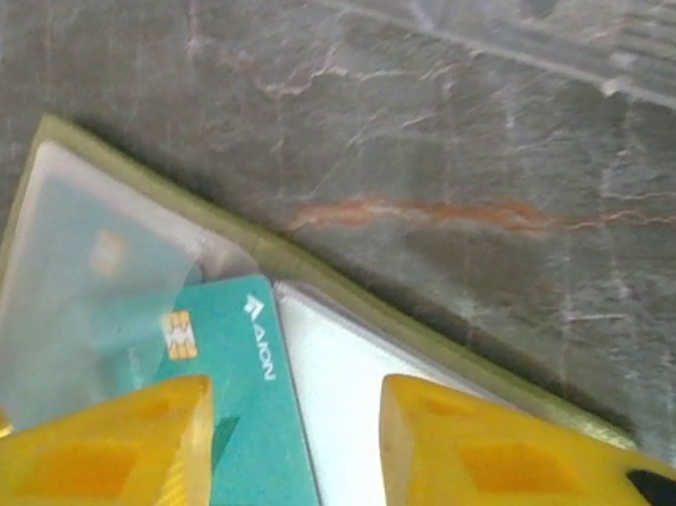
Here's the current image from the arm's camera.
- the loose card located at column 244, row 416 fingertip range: 5.0 cm
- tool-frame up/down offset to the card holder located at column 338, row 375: 2.2 cm down
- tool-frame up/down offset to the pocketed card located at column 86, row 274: 2.1 cm down
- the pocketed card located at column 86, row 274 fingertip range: 8.6 cm
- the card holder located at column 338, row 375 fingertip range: 3.7 cm
